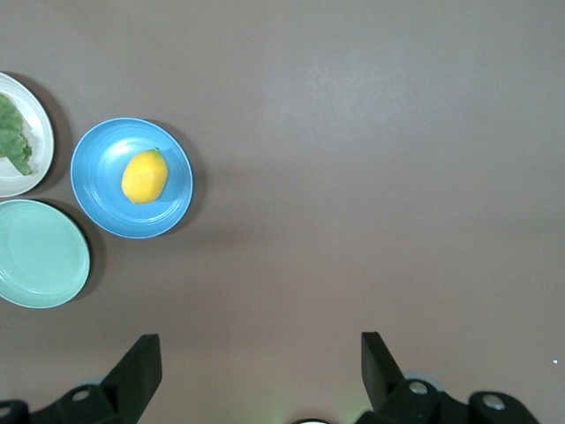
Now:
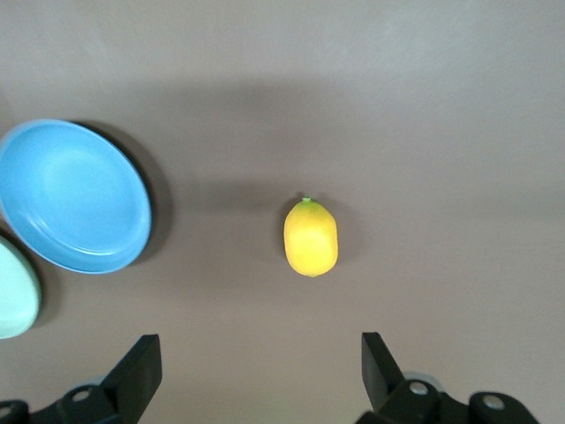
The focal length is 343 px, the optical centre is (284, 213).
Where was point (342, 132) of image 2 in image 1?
[330, 122]
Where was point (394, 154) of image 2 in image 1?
[365, 136]
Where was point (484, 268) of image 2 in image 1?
[432, 216]
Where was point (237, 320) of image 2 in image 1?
[253, 275]
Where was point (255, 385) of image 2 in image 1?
[267, 336]
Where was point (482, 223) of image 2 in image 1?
[427, 183]
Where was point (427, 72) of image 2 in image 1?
[382, 82]
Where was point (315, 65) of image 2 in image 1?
[311, 78]
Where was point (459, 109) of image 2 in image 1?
[404, 105]
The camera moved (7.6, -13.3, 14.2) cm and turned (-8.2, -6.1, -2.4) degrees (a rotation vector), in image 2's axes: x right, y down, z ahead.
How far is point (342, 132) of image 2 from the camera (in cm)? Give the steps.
Match in image 1: (330, 122)
Lens distortion: small
With the camera's turn undone = (330, 122) rotated by (8.2, 6.1, 2.4) degrees = (376, 67)
Shift in y = 67 - 132 = -65 px
Pixels from centre = 67 - 213 = -146 px
Depth = (focal length * move down - pixels from centre * move ahead) / shift = (343 * (-13.3) - (-146) * 14.2) / (-65) = (-4561.9 - (-2073.2)) / (-65) = -2488.7 / (-65) = 38.3 cm
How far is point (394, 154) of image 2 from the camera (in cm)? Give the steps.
Match in image 1: (365, 136)
Lens distortion: small
With the camera's turn undone = (365, 136) rotated by (8.2, 6.1, 2.4) degrees = (414, 83)
Shift in y = 83 - 154 = -71 px
Pixels from centre = 83 - 213 = -130 px
Depth = (focal length * move down - pixels from centre * move ahead) / shift = (343 * (-13.3) - (-130) * 14.2) / (-71) = (-4561.9 - (-1846)) / (-71) = -2715.9 / (-71) = 38.3 cm
